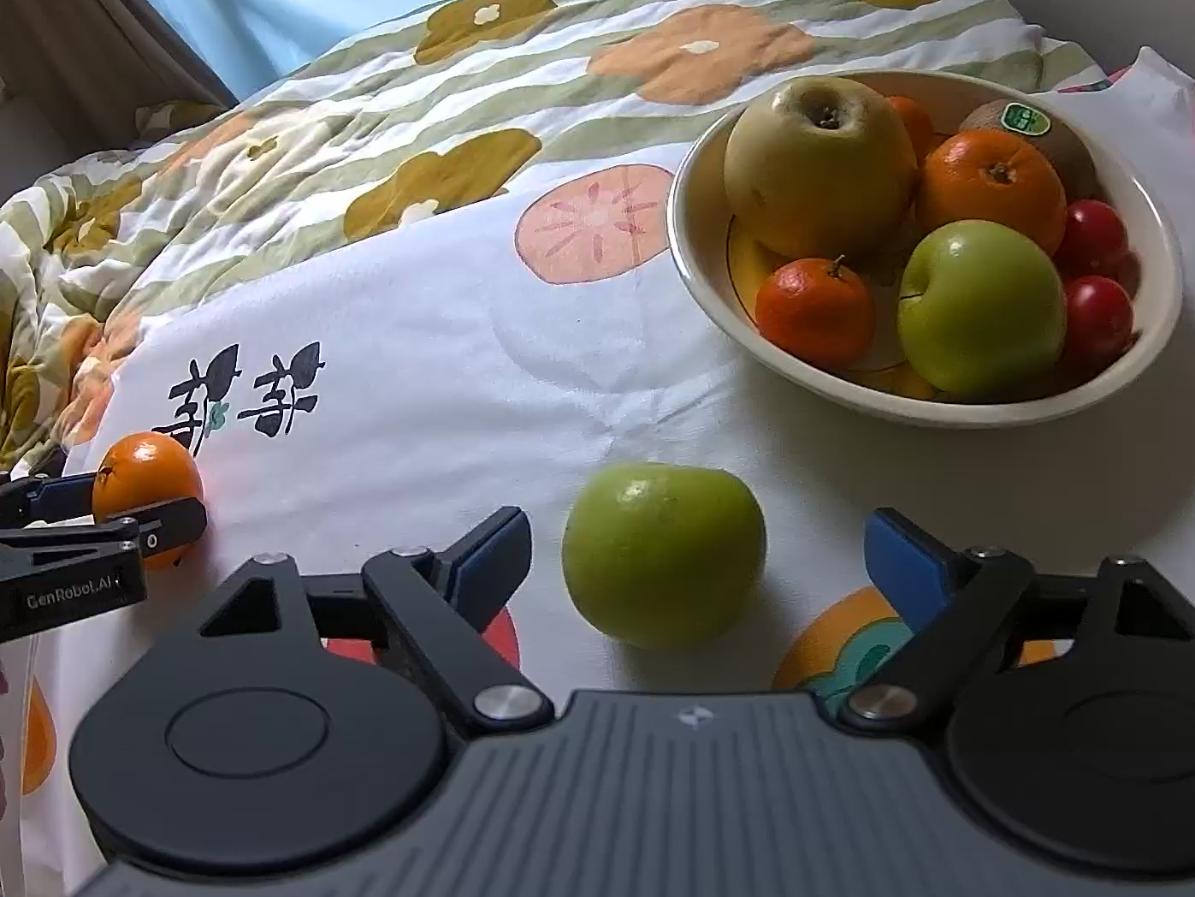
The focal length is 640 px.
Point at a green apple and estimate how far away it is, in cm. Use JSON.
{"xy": [664, 555], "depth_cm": 14.1}
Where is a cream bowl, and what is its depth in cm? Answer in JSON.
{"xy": [1147, 354], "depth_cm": 16.5}
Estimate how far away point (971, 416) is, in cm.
16.4
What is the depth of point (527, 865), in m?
0.036
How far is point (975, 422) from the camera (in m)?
0.163
